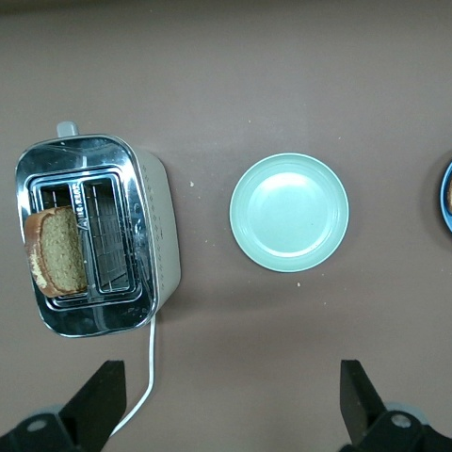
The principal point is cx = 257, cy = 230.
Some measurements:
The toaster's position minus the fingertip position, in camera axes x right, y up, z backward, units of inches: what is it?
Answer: (-6.4, 4.6, -10.7)
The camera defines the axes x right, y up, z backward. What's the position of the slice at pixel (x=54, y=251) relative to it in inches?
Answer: (-9.2, -1.0, -16.5)
